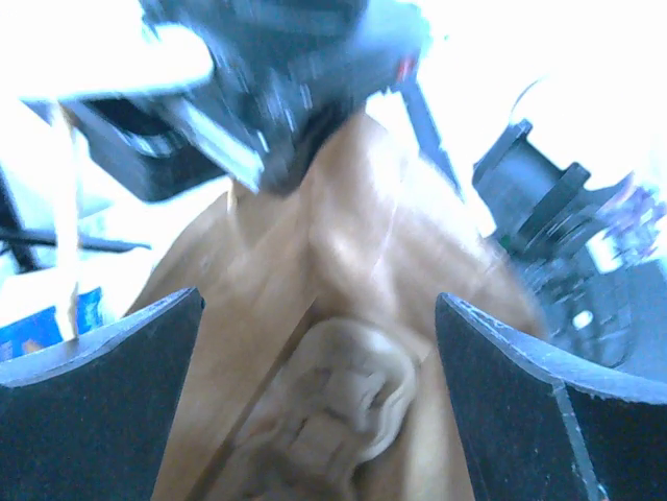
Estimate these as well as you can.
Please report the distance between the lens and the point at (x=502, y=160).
about 277 millimeters
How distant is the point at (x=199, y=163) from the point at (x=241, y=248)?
about 118 millimeters
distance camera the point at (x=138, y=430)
about 104 millimeters
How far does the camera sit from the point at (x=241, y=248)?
about 199 millimeters
